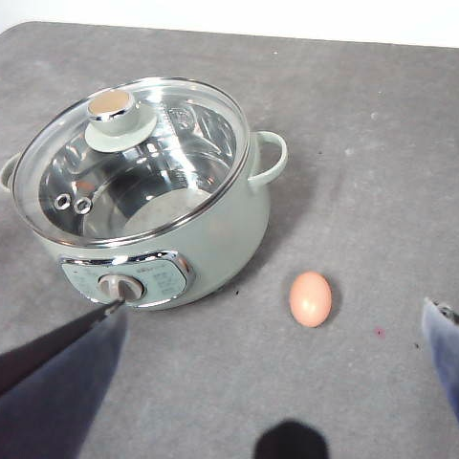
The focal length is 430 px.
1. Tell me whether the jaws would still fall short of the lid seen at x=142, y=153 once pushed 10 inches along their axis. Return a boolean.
true
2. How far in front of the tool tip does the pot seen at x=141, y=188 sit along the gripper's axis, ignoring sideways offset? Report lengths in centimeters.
To be level with the pot seen at x=141, y=188, the gripper must still advance 39.4 centimeters.
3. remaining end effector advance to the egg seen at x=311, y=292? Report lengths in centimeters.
Measured along the approach axis, the fingertips are short of the egg seen at x=311, y=292 by 26.0 centimeters.
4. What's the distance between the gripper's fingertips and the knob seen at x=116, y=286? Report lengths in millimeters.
Right now, the knob seen at x=116, y=286 is 295 millimeters from the gripper tips.
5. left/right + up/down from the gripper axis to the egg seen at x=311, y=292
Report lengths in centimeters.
In the gripper's frame, pointing the fingers straight at the egg seen at x=311, y=292 calls for a shift of 2.6 centimeters to the right and 14.2 centimeters down.
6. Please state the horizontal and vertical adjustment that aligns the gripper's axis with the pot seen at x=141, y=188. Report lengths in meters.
The alignment correction needed for the pot seen at x=141, y=188 in the end effector's frame is 0.176 meters to the left and 0.074 meters down.
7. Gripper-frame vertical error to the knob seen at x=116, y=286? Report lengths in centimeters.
In the tool frame, the vertical correction needed to align with the knob seen at x=116, y=286 is 11.6 centimeters down.
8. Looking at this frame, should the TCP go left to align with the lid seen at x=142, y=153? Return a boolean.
true
